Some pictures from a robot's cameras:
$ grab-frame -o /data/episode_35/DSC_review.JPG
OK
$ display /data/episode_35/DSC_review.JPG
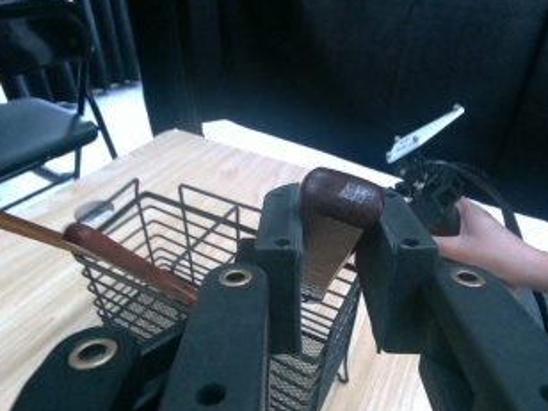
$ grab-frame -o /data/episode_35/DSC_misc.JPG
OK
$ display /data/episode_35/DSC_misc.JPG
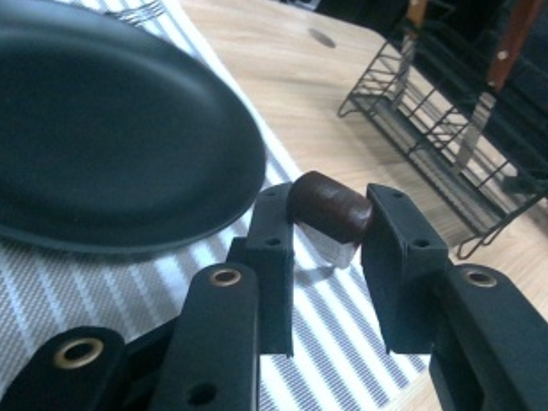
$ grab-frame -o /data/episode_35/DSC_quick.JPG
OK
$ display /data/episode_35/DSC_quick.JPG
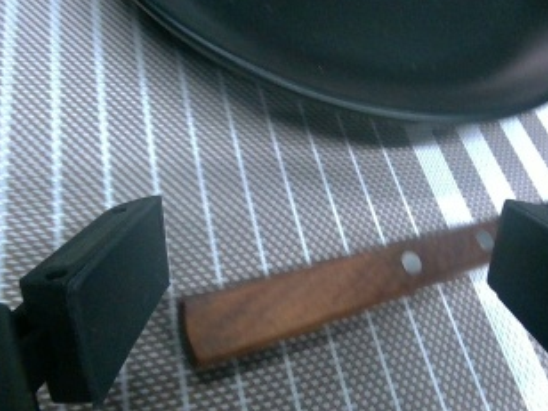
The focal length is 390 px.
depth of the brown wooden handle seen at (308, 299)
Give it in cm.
10 cm.
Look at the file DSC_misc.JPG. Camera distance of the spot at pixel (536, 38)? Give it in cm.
About 128 cm.
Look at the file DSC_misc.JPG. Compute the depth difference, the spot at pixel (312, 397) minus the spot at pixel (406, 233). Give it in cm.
It's 12 cm farther away.
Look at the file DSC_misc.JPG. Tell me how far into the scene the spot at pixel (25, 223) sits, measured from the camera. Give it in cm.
It's about 17 cm away.
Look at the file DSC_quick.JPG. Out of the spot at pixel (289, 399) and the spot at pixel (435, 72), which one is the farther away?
The more distant is the spot at pixel (435, 72).
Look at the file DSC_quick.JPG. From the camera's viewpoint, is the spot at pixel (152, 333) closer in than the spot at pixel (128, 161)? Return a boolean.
true
